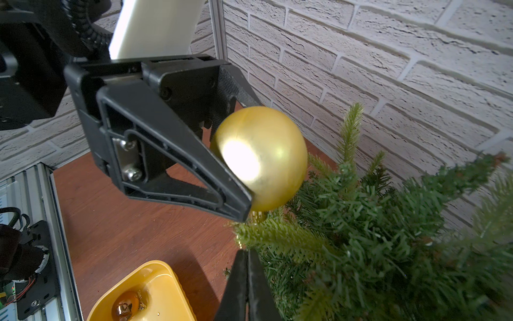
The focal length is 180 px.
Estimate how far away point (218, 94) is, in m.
0.145
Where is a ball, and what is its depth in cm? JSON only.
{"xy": [257, 142], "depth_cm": 9.0}
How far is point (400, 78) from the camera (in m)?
0.351
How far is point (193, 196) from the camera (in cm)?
10.1
